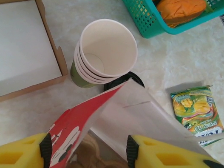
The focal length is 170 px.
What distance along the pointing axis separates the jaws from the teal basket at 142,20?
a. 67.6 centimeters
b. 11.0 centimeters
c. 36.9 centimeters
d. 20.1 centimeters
c

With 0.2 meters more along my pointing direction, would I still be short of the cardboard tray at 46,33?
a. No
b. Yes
b

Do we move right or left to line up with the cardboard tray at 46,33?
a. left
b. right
a

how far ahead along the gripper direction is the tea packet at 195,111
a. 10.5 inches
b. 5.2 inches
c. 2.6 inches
a

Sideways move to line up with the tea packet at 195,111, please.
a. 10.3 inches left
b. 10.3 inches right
b

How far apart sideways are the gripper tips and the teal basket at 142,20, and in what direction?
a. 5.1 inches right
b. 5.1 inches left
a

